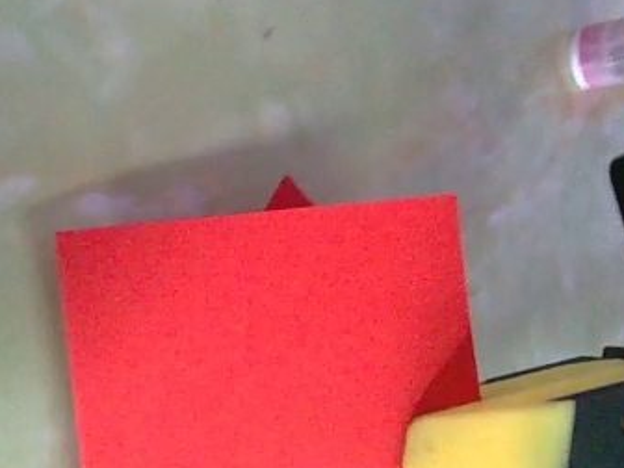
Query: Which is the closer of the two, the surface at (530, 233) or the surface at (45, 288)?
Result: Of the surface at (530, 233) and the surface at (45, 288), nearest the camera position is the surface at (45, 288).
Query: I need to know: is the surface at (585, 162) over 9 inches from the camera? (Y/N)
Result: Y
Query: For this image, determine the depth of the surface at (545, 459).
Result: The range from the camera to the surface at (545, 459) is 6.2 inches.
Query: Less than 4 inches from the camera: is that where the surface at (394, 281) is? (Y/N)
Result: N
Query: is the camera less than 10 inches away from the surface at (101, 8)
(Y/N)
Result: Y
Query: Tell me how far it is between the surface at (8, 104) and the surface at (394, 281).
Result: Between the surface at (8, 104) and the surface at (394, 281), the distance is 3.7 inches.
Query: Range to the surface at (8, 104)?
Result: The range from the camera to the surface at (8, 104) is 5.7 inches.
